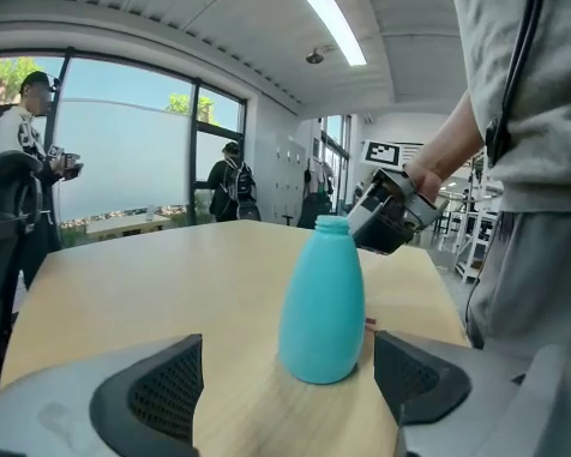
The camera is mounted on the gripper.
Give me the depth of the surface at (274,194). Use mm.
Approximately 2877 mm.
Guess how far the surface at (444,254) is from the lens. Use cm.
The surface at (444,254) sits about 252.8 cm away.
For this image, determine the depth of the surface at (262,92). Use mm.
About 2823 mm from the camera.
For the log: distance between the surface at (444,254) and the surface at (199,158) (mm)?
The distance is about 4300 mm.
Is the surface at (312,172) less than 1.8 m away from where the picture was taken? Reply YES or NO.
NO
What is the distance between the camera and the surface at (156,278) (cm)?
It's about 31.2 cm away.
